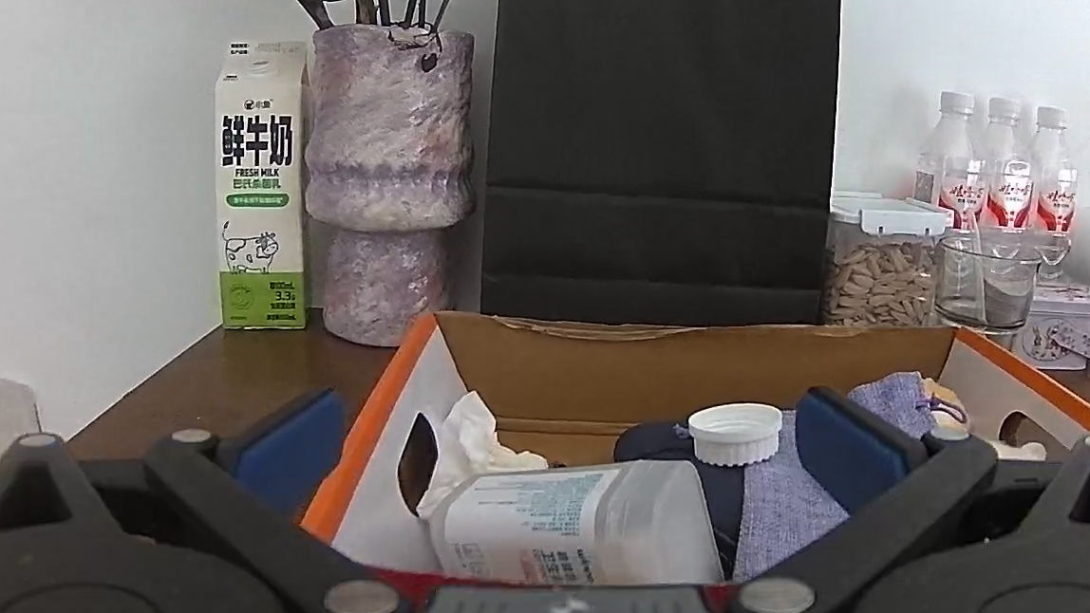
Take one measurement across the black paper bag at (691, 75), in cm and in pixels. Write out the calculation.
Real size: about 24.9 cm
Edges: (493, 65), (836, 83)
Size in pixels = sqrt((836 - 493)^2 + (83 - 65)^2) = 343 px
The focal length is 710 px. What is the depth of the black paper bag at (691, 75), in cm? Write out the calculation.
Distance from the camera = focal length * real size / size in pixels = 710 * 24.9 / 343 = 51.5 cm
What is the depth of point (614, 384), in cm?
39.5
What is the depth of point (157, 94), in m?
0.606
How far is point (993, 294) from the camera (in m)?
0.482
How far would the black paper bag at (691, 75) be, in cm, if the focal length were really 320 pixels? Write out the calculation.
Distance from the camera = focal length * real size / size in pixels = 320 * 24.9 / 343 = 23.2 cm
